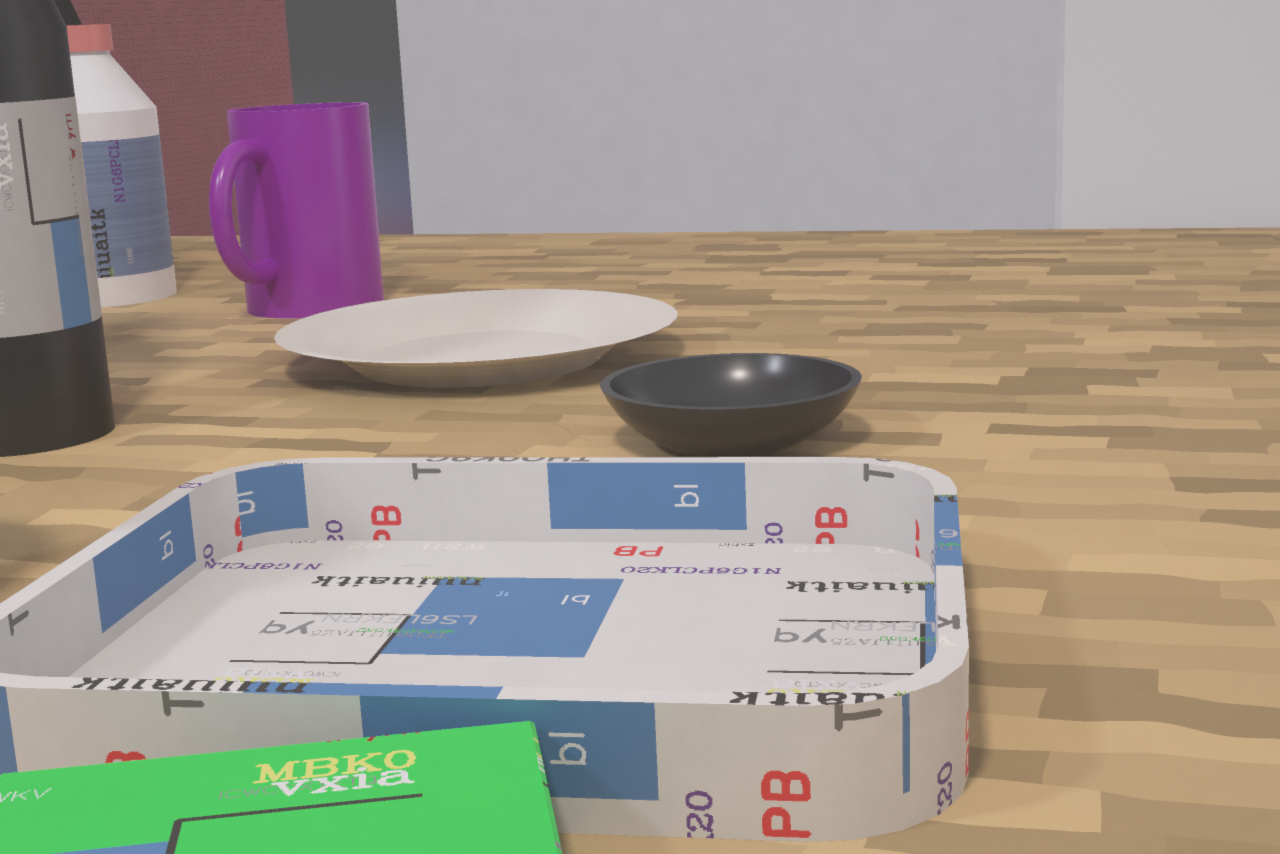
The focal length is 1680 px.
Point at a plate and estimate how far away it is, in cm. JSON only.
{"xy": [476, 335], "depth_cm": 71.6}
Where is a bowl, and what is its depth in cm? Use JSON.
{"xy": [731, 390], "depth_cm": 56.3}
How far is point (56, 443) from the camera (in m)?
0.566
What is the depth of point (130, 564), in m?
0.384
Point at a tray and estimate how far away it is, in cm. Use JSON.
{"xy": [532, 615], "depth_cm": 38.0}
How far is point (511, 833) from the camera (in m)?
0.241
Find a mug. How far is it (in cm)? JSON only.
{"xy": [299, 208], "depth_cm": 79.0}
